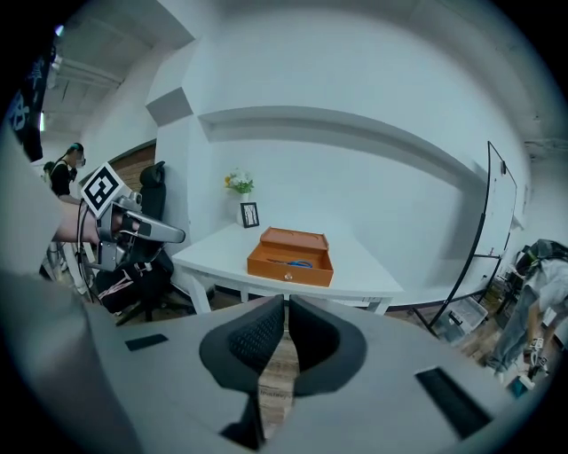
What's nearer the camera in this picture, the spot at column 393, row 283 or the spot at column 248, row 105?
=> The spot at column 393, row 283
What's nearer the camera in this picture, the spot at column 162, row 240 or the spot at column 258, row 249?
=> The spot at column 162, row 240
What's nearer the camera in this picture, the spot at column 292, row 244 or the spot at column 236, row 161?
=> The spot at column 292, row 244
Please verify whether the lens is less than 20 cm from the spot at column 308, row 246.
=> No
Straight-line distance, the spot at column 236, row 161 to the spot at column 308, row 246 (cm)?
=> 83.6 cm
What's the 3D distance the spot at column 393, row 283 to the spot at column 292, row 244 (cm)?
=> 40.2 cm
